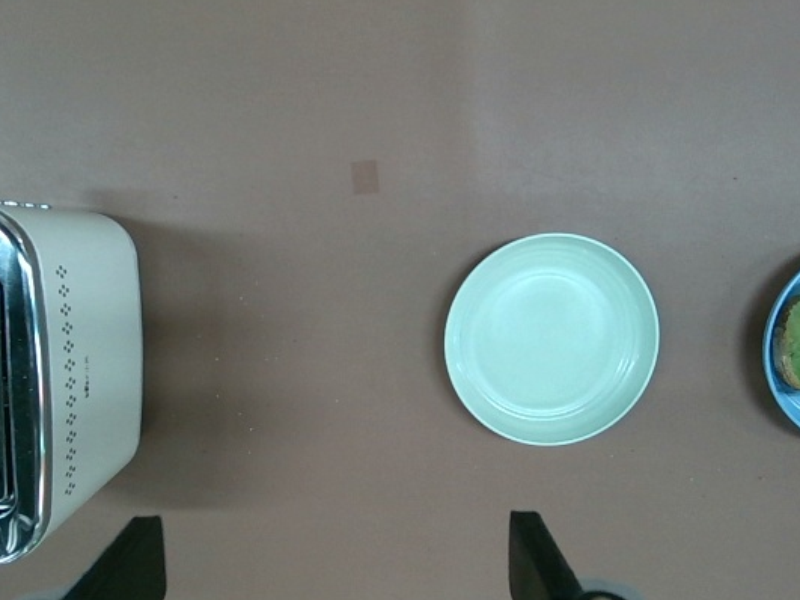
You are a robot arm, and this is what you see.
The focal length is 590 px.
**From this vantage point, how far off is the pale green plate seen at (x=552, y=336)? [inches]**
21.7in or so.

**Tell me whether the jaws would still fall short of the cream toaster once pushed 4.8in along their axis. (Y/N)**
Y

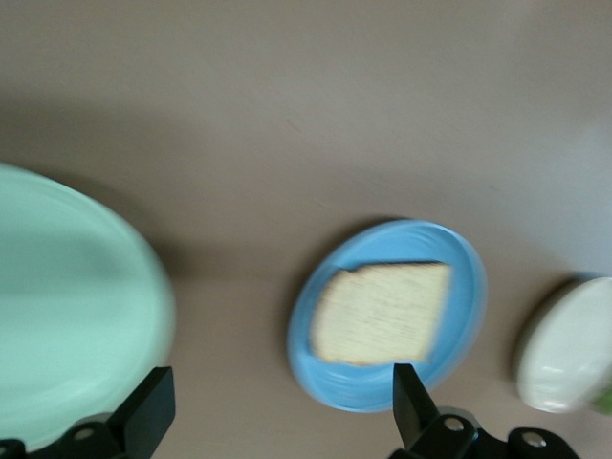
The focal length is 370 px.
**From this vantage point, how far off is the plate seen at (x=316, y=367)? [inches]**
13.5in or so.

**Tell me whether the jaws would still fall short of the slice seen at (x=383, y=314) once pushed 20in along their axis. (Y/N)**
N

